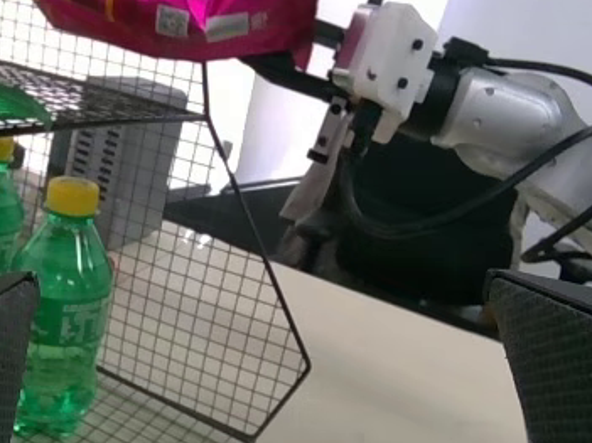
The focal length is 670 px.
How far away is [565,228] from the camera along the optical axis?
389 millimetres

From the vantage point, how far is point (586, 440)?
3.26 inches

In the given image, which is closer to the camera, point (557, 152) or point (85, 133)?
point (557, 152)

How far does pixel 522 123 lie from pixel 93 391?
11.68 inches

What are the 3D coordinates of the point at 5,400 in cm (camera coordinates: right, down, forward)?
(-3.9, 2.4, 8.3)

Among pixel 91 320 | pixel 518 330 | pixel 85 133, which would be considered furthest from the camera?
pixel 85 133

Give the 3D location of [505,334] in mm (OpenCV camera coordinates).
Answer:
(31, 17, 104)

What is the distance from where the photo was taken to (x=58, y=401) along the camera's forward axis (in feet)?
1.24

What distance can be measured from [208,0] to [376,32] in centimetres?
10.1

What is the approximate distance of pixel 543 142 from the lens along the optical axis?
0.38m

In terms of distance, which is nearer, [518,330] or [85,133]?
[518,330]

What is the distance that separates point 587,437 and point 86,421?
38.7 cm

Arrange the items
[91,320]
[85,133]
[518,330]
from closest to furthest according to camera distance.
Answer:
[518,330] → [91,320] → [85,133]

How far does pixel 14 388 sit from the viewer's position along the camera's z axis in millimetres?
87

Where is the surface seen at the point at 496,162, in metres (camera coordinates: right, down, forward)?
(0.113, -0.033, 0.399)

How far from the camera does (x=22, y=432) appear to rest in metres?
0.38

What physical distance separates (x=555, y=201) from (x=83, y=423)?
1.031 feet

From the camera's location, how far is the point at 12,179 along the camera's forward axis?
1.395 ft

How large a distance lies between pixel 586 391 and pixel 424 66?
30.4 cm

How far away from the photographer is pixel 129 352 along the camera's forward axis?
1.649 ft

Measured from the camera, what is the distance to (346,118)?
38.6 centimetres

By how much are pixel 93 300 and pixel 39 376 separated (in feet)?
0.18
